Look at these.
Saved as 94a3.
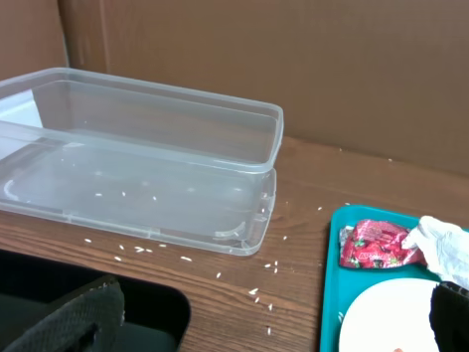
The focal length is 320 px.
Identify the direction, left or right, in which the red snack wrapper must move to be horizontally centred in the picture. Left.
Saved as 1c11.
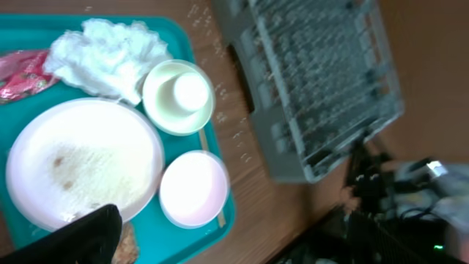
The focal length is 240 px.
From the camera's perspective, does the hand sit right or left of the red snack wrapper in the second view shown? Right.
